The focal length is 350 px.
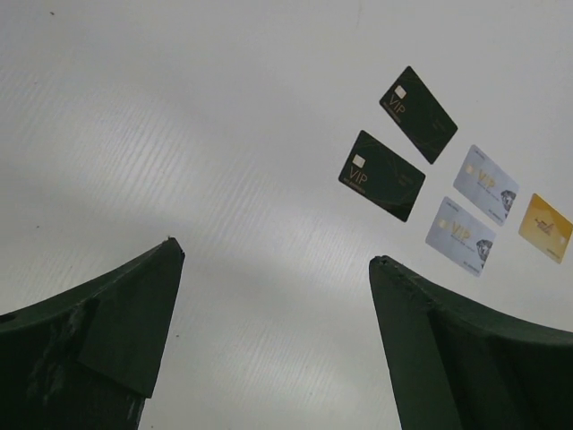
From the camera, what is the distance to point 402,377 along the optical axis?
0.106m

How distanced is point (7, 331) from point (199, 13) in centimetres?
27.0

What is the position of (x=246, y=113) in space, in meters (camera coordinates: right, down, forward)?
(-0.034, -0.085, 0.283)

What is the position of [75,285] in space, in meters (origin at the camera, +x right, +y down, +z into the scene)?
(-0.149, 0.046, 0.242)

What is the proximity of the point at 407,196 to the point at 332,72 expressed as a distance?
0.137 m

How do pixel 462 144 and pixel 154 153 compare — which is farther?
pixel 462 144

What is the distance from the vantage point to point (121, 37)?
0.817 ft

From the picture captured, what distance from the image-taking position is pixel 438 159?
0.354 meters

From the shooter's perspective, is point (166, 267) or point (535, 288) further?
point (535, 288)

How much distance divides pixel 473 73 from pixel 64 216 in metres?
0.403

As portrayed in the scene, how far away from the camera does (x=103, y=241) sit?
24.8 cm

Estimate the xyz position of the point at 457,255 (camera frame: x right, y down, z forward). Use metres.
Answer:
(0.176, 0.038, 0.365)

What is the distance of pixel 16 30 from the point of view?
0.227 metres

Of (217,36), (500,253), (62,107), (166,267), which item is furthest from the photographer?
(500,253)

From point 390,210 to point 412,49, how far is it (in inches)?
6.23

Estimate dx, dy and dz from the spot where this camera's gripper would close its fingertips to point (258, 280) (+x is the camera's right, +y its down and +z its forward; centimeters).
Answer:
(-1.9, 3.2, 14.0)

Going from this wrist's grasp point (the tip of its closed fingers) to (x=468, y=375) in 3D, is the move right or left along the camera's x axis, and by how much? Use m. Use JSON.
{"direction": "right", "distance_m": 0.041}

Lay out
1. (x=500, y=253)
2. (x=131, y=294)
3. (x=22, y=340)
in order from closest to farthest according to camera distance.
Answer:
(x=22, y=340) < (x=131, y=294) < (x=500, y=253)

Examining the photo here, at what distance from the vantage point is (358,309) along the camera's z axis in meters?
0.324

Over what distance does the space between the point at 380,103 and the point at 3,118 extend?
11.53 inches

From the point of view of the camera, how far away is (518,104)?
393 mm

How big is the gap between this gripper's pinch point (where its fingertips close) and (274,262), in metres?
0.146

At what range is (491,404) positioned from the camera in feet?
0.207

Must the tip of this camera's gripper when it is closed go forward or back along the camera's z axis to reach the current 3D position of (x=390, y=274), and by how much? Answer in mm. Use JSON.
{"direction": "back", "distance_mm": 32}

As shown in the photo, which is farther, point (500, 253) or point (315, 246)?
point (500, 253)

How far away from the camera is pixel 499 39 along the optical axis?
379mm

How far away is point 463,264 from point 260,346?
22.9 centimetres
